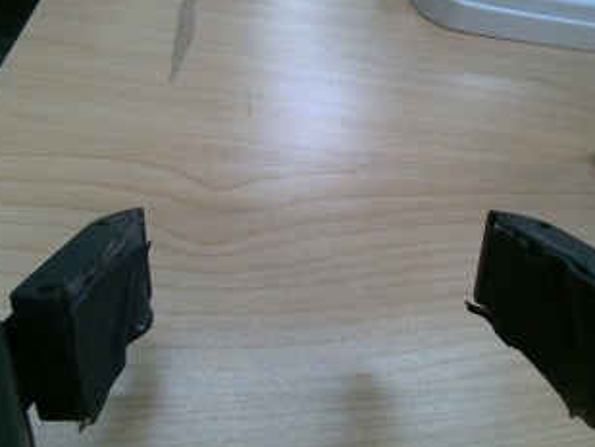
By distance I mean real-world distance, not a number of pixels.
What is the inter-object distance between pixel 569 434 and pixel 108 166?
182 mm

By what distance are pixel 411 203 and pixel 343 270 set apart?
0.05 meters

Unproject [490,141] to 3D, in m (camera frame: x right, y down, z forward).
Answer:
(0.100, -0.043, 0.225)

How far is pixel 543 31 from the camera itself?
0.31 m

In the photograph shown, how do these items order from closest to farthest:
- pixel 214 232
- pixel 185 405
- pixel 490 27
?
pixel 185 405 → pixel 214 232 → pixel 490 27

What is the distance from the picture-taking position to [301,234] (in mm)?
159

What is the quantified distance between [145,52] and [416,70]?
15.8cm

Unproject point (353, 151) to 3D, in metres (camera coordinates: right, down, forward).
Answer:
(0.026, -0.033, 0.196)

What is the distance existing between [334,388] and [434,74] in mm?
207

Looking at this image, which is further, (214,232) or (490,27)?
(490,27)

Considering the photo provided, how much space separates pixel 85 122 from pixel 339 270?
123 mm

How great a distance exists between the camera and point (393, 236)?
6.64 inches

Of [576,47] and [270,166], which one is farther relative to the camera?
[576,47]

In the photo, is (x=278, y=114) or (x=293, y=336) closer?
(x=293, y=336)

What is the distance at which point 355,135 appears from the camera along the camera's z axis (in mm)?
204

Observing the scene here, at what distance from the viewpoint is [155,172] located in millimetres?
163

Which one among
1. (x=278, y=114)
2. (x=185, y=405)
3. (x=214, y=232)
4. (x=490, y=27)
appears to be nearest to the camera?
(x=185, y=405)

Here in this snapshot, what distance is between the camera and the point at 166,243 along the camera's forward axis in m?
0.14

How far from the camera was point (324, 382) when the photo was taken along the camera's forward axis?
12.5cm

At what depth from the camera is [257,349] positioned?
127 mm

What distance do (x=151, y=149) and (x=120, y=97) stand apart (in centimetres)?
3.8

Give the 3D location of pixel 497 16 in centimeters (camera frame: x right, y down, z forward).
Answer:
(13.9, -14.4, 29.8)

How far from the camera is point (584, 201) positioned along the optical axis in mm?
208
